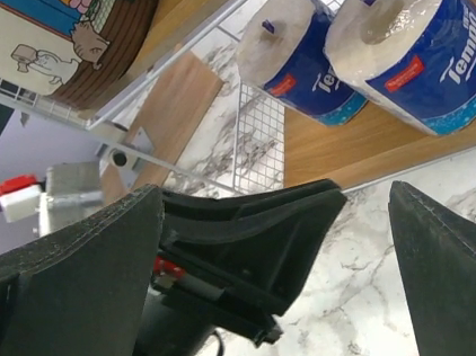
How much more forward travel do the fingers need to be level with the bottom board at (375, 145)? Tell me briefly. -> 191 mm forward.
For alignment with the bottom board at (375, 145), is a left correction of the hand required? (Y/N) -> N.
